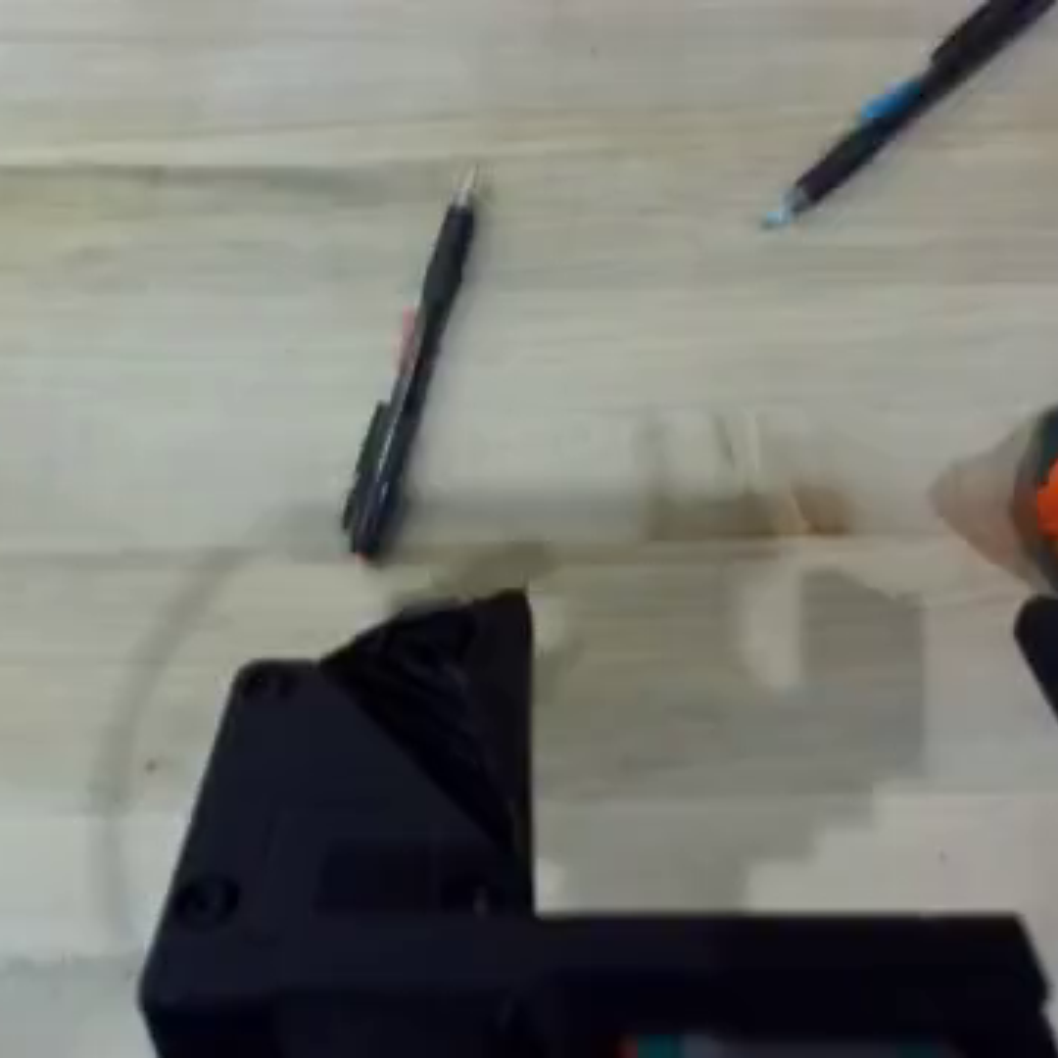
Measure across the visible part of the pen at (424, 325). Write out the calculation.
Physical size ≈ 14.3 cm
Edges: (361, 554), (466, 175)
Apparent size = √((466 − 361)² + (554 − 175)²) = 393 px
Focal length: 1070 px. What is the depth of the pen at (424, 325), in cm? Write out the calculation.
Depth = focal length × physical size / apparent size = 1070 × 14.3 / 393 = 38.9 cm
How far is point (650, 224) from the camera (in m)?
0.389
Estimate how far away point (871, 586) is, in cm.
38.4
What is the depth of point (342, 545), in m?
0.379
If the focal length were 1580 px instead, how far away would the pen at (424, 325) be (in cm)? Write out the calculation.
Depth = focal length × physical size / apparent size = 1580 × 14.3 / 393 = 57.5 cm
